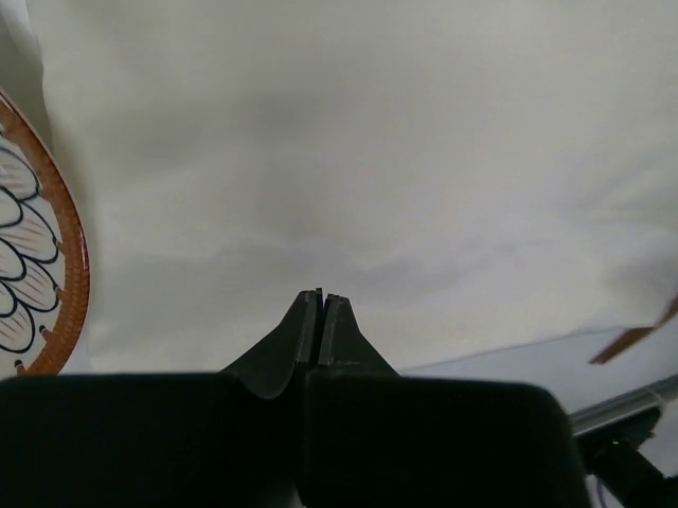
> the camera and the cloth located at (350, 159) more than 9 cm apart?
Yes
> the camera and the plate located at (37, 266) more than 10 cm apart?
Yes
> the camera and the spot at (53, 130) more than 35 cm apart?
No
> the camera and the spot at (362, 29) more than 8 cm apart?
Yes
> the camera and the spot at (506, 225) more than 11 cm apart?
Yes
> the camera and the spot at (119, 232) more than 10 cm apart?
Yes
